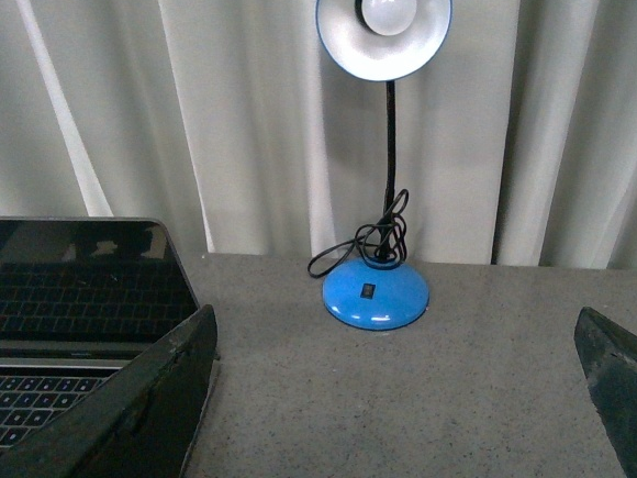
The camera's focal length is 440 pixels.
Query: Based on the wrist camera, what up or down move of the end effector aligns it with the blue desk lamp, in meters? Answer in JSON. Positive means up.
Result: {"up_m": 0.046}
Query: How far past the fingertips, in the pointing direction, is the blue desk lamp, in meters? Answer in JSON.
Result: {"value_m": 0.334}
